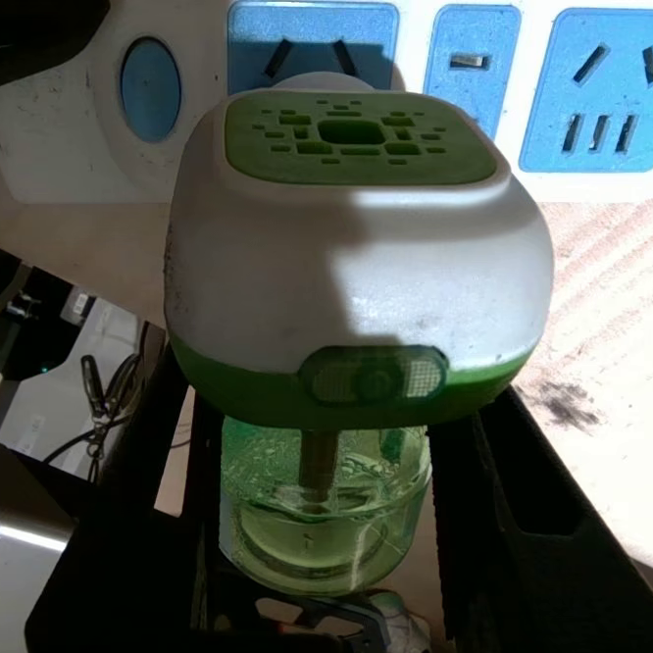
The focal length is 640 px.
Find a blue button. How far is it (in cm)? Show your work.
Pixel: (150, 89)
Endpoints: (119, 90), (181, 90)
Apparent span = 181 - 119 = 62 px
Real span ≈ 1.6 cm
Depth = focal length × real span / apparent span = 640 × 1.6 / 62 = 16.5 cm
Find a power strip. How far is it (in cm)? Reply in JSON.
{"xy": [621, 186], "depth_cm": 18.8}
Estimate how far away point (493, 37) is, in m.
0.161
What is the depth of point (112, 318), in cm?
79.2
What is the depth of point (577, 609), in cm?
6.8
